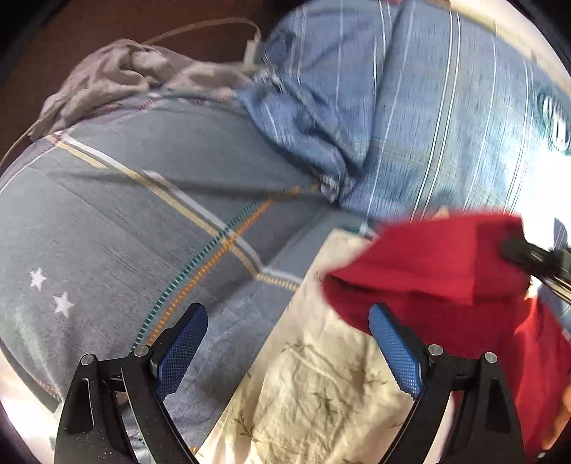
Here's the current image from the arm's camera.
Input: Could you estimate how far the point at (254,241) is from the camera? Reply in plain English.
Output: Around 20.6 cm.
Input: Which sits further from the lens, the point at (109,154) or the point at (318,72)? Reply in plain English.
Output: The point at (318,72) lies farther out.
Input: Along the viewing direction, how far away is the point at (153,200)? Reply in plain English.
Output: 14.3 cm or so.
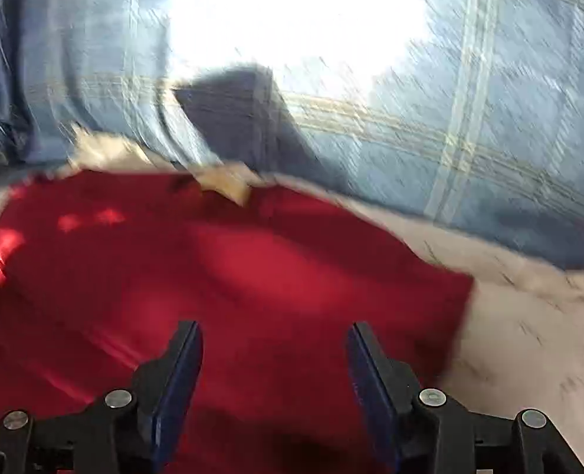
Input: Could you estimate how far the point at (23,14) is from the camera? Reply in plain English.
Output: Around 34.6 cm.
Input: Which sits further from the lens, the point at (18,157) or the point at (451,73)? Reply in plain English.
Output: The point at (18,157) lies farther out.
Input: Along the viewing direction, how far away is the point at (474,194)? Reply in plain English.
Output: 27.4 cm or so.
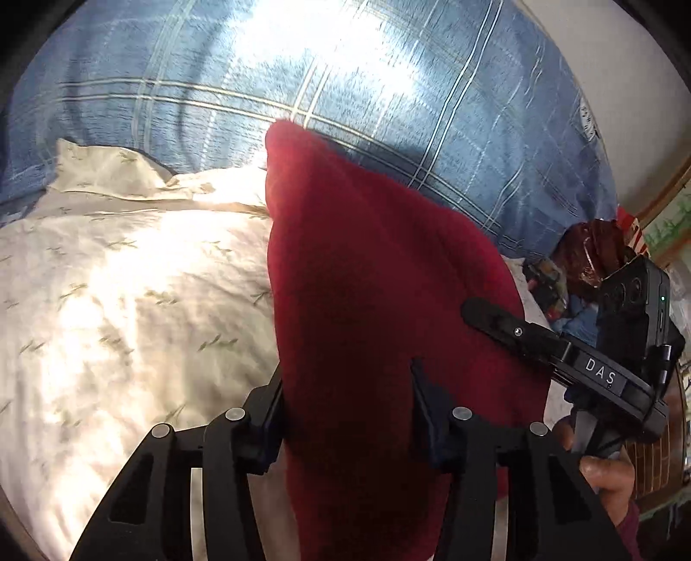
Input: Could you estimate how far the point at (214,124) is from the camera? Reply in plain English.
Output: Around 17.9 cm.
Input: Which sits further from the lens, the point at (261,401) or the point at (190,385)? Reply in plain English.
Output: The point at (190,385) lies farther out.
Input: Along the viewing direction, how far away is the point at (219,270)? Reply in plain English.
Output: 16.8 cm or so.
